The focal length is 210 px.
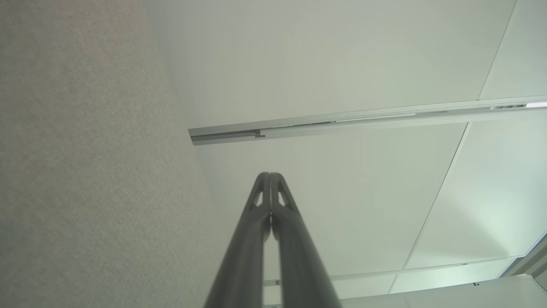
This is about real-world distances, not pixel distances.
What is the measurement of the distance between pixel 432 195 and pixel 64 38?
126.8 cm

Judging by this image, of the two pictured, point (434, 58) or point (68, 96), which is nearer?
point (68, 96)

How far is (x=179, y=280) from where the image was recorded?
0.270 m

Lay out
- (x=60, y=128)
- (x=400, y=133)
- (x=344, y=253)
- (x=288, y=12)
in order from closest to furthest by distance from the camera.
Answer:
(x=60, y=128)
(x=288, y=12)
(x=400, y=133)
(x=344, y=253)

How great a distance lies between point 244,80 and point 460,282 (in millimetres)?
1955

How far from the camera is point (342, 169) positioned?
2.875 feet

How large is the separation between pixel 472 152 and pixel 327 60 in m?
0.777

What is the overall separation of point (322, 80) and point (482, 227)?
1.297 metres

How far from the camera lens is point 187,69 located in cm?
60.1

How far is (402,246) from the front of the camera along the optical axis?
1.174 m

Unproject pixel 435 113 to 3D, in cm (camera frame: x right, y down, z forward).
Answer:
(62.0, -18.9, 78.9)

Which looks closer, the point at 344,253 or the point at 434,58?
the point at 434,58

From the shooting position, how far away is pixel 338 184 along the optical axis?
916 millimetres

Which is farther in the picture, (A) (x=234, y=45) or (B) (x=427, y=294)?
(B) (x=427, y=294)

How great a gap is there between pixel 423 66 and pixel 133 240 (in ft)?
2.926

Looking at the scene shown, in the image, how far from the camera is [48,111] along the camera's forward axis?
131 millimetres

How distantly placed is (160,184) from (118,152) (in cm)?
7.4

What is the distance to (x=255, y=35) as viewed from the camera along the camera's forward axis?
585mm

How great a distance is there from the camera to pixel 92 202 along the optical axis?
15.8 centimetres

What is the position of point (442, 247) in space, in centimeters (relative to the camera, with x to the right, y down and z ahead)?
(100.4, 50.9, 121.0)

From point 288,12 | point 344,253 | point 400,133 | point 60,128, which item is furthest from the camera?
point 344,253

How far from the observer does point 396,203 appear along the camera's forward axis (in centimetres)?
100.2

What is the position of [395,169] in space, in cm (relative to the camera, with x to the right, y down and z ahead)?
(52.3, 2.8, 89.7)
